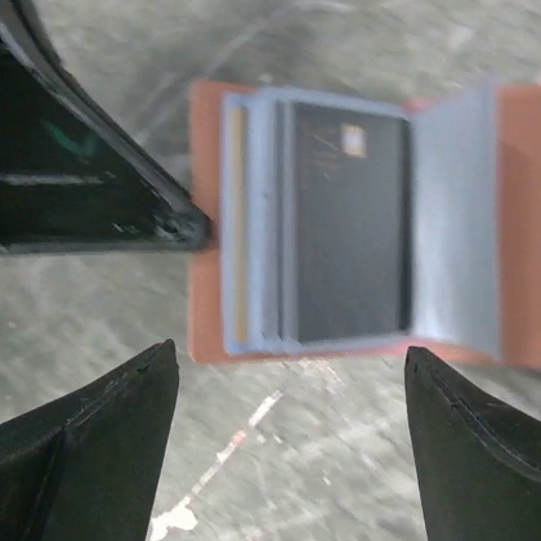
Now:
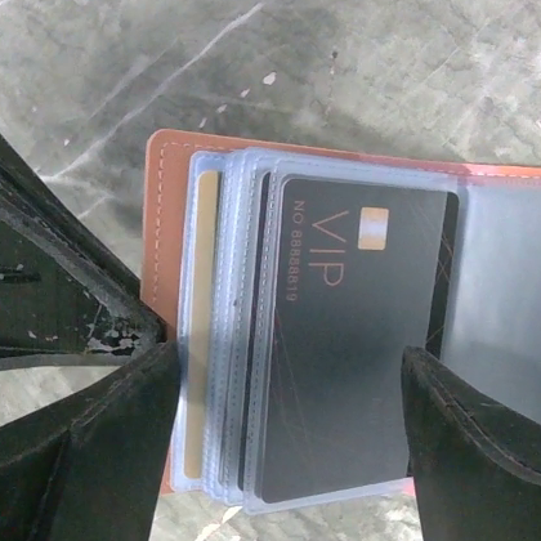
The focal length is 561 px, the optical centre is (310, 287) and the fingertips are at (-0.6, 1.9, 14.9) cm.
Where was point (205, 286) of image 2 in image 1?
[239, 186]
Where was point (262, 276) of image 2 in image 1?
[283, 173]
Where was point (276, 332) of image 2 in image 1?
[297, 213]
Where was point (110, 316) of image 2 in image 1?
[172, 210]
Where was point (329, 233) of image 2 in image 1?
[325, 142]
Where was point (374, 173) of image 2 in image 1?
[350, 103]
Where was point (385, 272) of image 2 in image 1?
[368, 175]
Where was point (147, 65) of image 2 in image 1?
[173, 78]
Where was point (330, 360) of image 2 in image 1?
[336, 235]
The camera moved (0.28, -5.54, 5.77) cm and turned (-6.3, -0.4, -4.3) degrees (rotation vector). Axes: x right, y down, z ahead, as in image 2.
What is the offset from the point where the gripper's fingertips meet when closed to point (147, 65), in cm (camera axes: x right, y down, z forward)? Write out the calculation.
Same point in image 1: (173, 78)
Lens distortion: small
Corrected for the turn = (173, 78) rotated by (6.3, 0.4, 4.3) degrees = (190, -5)
Shift in y = -5 − 65 = -70 px
Pixels from centre = -5 − 287 = -292 px
Depth = (focal length × move down − pixels from centre × move ahead) ÷ shift = (561 × (-5.54) − (-292) × 5.77) ÷ (-70) = (-3107.94 − (-1684.84)) ÷ (-70) = -1423.1 ÷ (-70) = 20.3 cm
Right of the camera = (x − centre x) × depth ÷ focal length = (147 − 310) × 20.3 ÷ 561 = -5.9 cm
Down from the camera = (y − centre y) × depth ÷ focal length = (65 − 287) × 20.3 ÷ 561 = -8.0 cm
From the fingertips = (right, down, depth) − fingertips = (-5.9, -8.0, 20.3) − (-0.6, 1.9, 14.9) = (-5.3, -9.9, 5.4) cm
Would closing now pinch that exact spot? no
